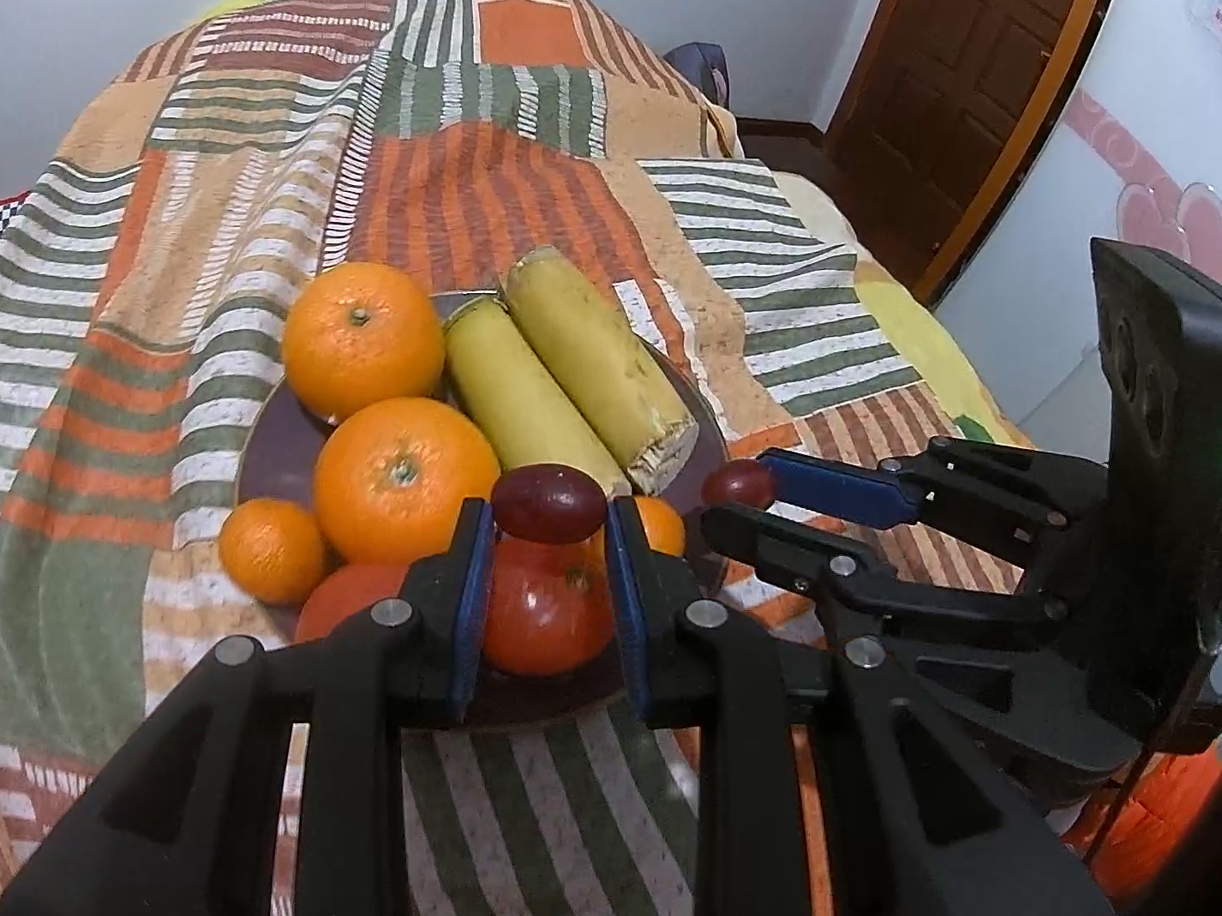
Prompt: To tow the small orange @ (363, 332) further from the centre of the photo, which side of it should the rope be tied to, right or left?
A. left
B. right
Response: A. left

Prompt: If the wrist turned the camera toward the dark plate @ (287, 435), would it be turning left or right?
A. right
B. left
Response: B. left

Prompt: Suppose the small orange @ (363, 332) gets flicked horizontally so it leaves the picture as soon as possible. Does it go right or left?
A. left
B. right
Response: A. left

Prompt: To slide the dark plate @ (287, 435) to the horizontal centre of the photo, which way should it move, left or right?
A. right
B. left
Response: A. right

